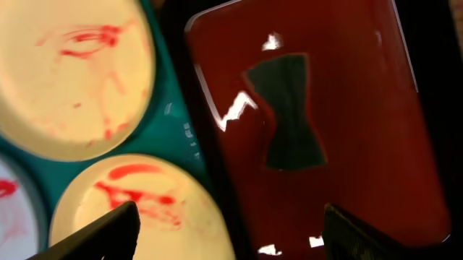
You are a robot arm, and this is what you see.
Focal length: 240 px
Input: Where in the image do you see a red tray, and how far from the camera (in m)?
Output: (362, 108), 0.196 m
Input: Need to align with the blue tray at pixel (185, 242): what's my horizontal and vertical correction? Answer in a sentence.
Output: The camera can't see the blue tray from here.
